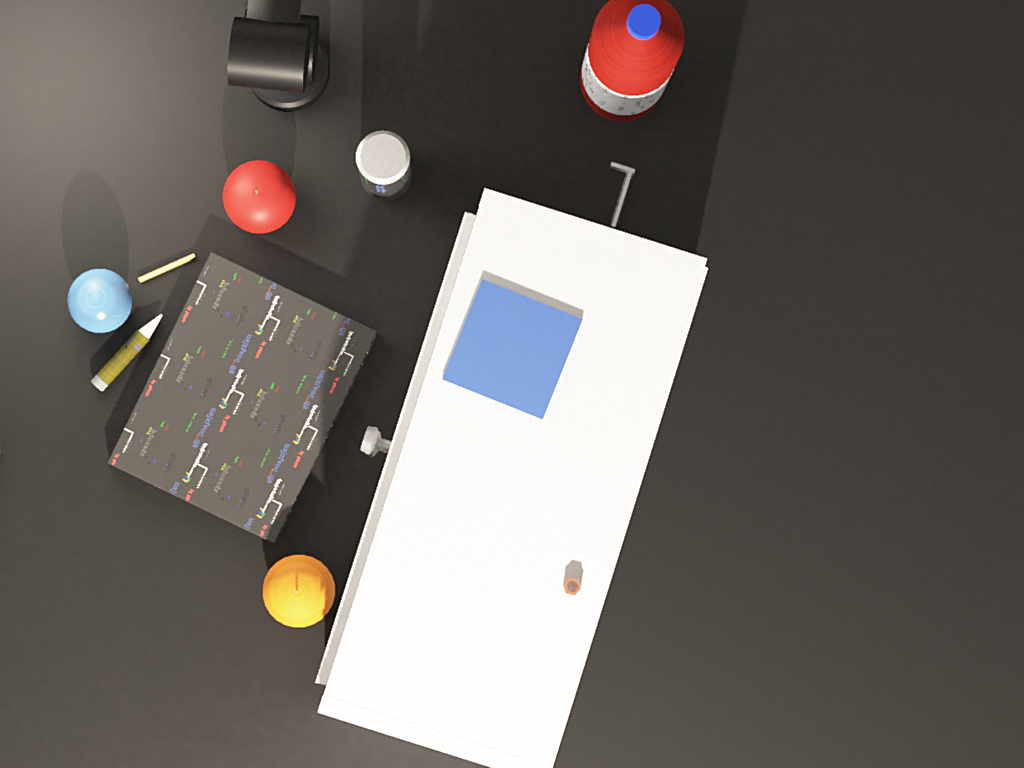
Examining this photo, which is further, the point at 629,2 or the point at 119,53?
the point at 119,53

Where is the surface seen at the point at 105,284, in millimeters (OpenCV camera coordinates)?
(-410, -100, 2634)

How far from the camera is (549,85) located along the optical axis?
8.918 ft

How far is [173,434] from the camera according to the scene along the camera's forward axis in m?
2.665

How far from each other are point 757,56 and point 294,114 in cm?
48.6

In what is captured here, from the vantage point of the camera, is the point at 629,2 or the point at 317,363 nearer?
the point at 629,2

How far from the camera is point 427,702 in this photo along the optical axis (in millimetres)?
2475

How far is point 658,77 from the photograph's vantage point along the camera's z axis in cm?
248.6

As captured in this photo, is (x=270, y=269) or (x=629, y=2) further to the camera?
(x=270, y=269)

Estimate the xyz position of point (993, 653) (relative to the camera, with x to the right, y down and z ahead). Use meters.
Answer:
(0.497, 0.278, 2.694)

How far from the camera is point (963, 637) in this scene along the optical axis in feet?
8.840

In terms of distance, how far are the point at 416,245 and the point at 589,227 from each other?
26.5 cm

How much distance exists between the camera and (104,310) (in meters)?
2.632

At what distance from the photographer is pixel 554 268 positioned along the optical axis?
8.209ft

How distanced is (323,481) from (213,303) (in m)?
0.215

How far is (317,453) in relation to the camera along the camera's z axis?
2.668m

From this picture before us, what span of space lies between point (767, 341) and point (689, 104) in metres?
0.260
